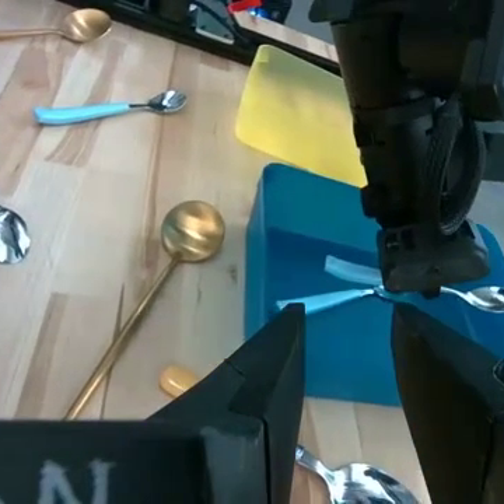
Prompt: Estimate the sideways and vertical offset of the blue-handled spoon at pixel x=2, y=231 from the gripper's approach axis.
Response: left 0.227 m, down 0.045 m

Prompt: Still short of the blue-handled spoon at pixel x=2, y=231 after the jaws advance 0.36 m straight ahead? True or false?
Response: false

